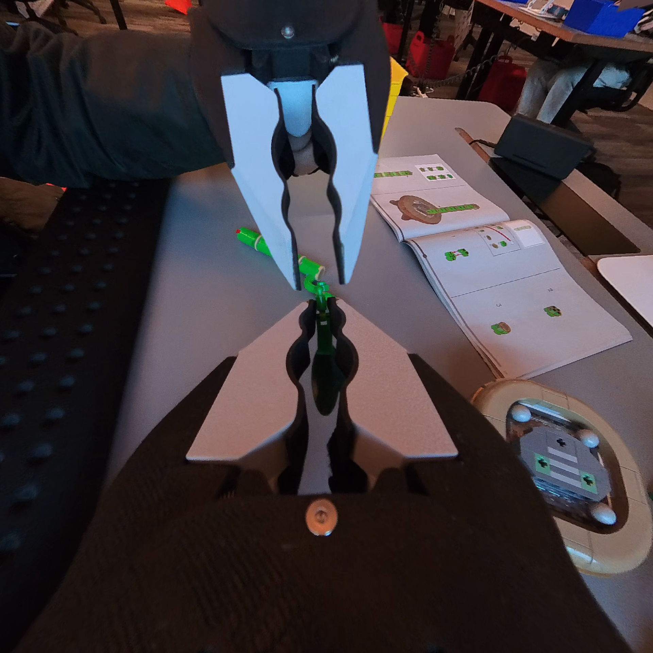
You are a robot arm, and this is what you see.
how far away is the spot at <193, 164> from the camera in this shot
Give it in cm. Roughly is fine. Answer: 29 centimetres
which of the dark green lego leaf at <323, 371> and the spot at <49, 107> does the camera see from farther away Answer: the spot at <49, 107>
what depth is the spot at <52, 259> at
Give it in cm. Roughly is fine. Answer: 24 centimetres
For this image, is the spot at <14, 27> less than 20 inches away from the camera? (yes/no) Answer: yes
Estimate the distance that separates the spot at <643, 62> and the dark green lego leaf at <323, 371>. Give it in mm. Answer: 2843 millimetres
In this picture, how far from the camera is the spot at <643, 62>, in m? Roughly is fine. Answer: 1.61 metres
